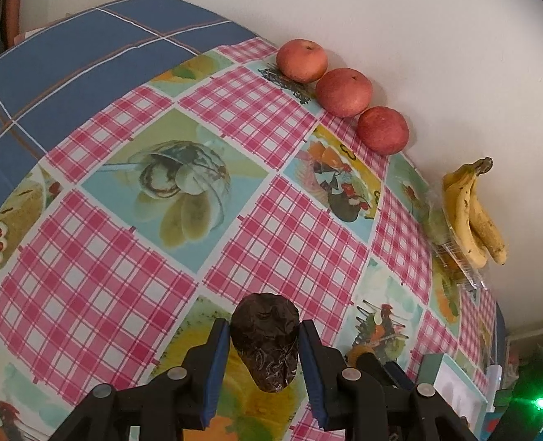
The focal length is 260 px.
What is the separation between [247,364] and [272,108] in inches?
10.08

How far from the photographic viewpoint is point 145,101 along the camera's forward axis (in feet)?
0.667

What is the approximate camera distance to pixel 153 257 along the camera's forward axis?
156 mm

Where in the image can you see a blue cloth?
(29, 92)

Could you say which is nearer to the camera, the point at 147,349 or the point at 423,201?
the point at 147,349

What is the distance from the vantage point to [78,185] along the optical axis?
148 millimetres

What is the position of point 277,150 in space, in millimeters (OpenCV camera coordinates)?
(6, -70, 245)

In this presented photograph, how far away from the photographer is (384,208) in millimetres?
294

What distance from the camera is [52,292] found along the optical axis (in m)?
0.113

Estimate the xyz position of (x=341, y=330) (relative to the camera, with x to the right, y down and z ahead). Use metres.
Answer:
(0.063, 0.095, 0.202)

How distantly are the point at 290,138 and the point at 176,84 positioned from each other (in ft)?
0.440

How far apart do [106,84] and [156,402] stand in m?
0.275

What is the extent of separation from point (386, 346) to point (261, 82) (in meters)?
0.332

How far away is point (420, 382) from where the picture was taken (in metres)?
0.214

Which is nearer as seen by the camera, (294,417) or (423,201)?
(294,417)

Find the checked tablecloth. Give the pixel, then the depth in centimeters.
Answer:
(99, 265), 13.7 centimeters

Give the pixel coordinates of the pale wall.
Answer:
[422,30]

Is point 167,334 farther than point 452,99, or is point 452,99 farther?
point 452,99

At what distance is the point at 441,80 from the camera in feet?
0.952

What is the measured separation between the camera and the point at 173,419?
1.79 inches
